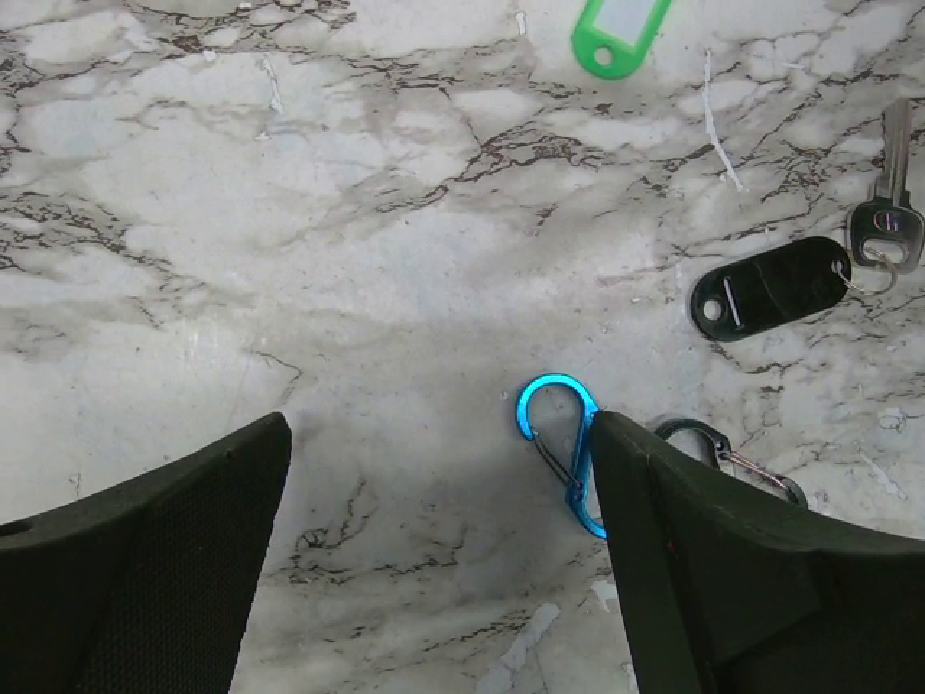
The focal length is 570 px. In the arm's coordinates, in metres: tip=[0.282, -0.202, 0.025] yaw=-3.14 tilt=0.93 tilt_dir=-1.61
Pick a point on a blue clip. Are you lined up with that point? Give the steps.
Blue clip: pixel (575, 477)
Spot straight below the gripper: (439, 421)
Gap right in the image ≈ 0.039 m
Gap up in the image ≈ -0.017 m
Image right, in the arm's axes = (cos(yaw), sin(yaw)) = (cos(-3.14), sin(-3.14)) = (-1.000, -0.002)
Image up, in the arm's axes = (-sin(yaw), cos(yaw)) = (0.002, -1.000)
Move = gap right × image right + gap up × image up = 0.039 × (-1.000, -0.002) + (-0.017) × (0.002, -1.000) = (-0.039, 0.017) m
Target = tip + move = (0.282, -0.202) + (-0.039, 0.017) = (0.243, -0.185) m
Length of the move = √((-0.039)² + 0.017²) = 0.043 m
Lined up (within 0.02 m)? 0.043 ≥ 0.02, so no
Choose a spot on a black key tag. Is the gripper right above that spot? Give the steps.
Black key tag: pixel (762, 292)
Spot straight below the gripper: (439, 421)
Gap right in the image ≈ 0.094 m
Gap up in the image ≈ 0.037 m
Image right, in the arm's axes = (cos(yaw), sin(yaw)) = (cos(-3.14), sin(-3.14)) = (-1.000, -0.002)
Image up, in the arm's axes = (-sin(yaw), cos(yaw)) = (0.002, -1.000)
Move = gap right × image right + gap up × image up = 0.094 × (-1.000, -0.002) + 0.037 × (0.002, -1.000) = (-0.094, -0.037) m
Target = tip + move = (0.282, -0.202) + (-0.094, -0.037) = (0.188, -0.239) m
Length of the move = √((-0.094)² + (-0.037)²) = 0.101 m
Lined up (within 0.02 m)? 0.101 ≥ 0.02, so no
